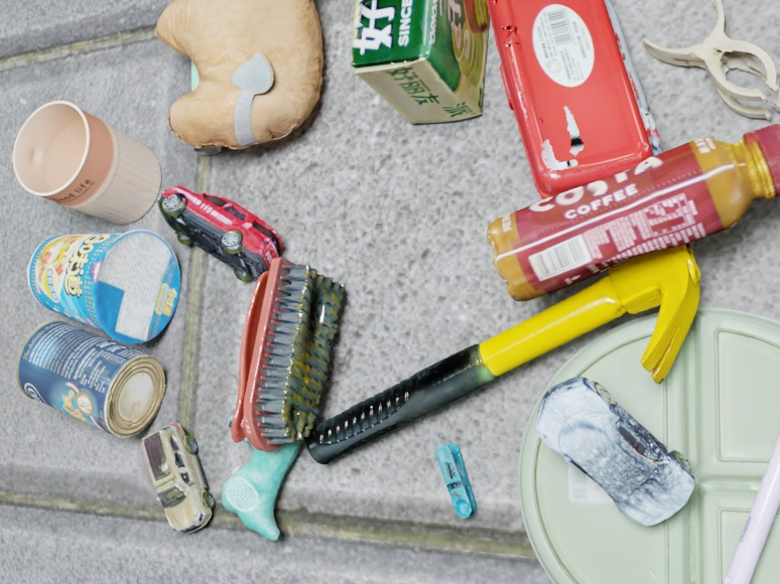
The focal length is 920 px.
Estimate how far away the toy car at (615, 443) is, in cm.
56.7
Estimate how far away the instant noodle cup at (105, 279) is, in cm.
80.9
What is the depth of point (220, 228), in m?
0.750
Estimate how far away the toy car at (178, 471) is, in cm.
77.2
